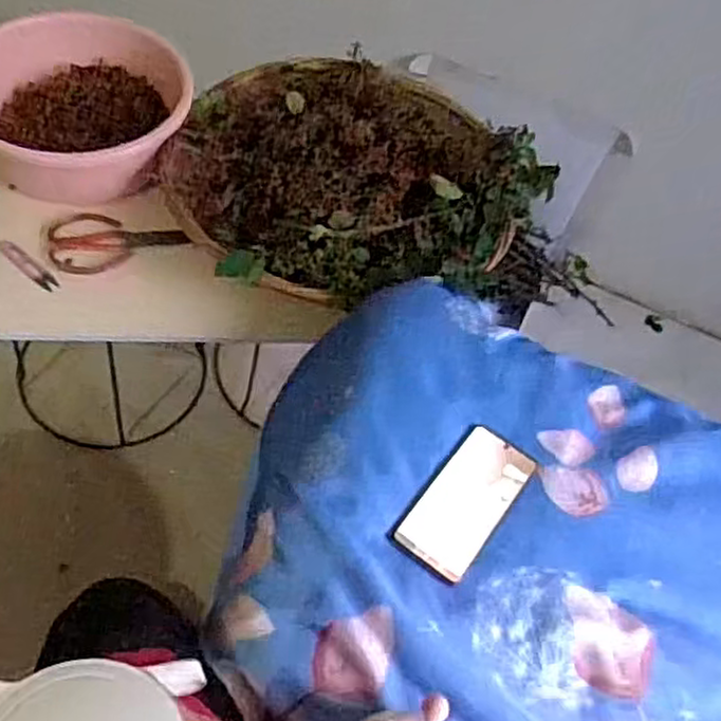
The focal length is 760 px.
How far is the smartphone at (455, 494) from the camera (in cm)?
74.2
